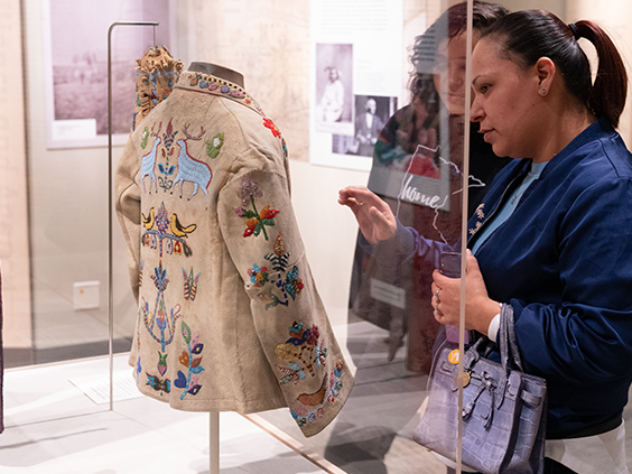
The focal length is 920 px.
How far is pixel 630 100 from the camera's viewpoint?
528cm

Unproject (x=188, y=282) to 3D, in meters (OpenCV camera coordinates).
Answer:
(-0.24, 0.09, 1.74)

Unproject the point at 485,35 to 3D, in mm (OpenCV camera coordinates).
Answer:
(312, -371, 1693)

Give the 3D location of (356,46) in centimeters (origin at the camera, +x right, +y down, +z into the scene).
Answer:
(8, -37, 178)

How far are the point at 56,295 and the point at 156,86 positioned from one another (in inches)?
19.3

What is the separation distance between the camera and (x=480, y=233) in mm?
1770

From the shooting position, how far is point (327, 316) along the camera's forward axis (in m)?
1.82

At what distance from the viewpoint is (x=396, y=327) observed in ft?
5.96

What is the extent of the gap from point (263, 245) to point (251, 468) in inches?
20.2

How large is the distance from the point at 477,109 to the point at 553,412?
0.57 m

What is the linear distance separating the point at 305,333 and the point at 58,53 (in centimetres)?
76

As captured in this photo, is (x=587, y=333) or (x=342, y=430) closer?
(x=587, y=333)

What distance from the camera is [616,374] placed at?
159cm

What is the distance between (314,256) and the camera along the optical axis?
5.91ft

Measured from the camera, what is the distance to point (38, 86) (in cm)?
184

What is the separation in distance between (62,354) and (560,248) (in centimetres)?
103

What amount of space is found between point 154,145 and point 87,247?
1.07 ft

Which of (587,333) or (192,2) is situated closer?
(587,333)

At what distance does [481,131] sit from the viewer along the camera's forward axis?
5.70ft

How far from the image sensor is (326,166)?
1.82 meters
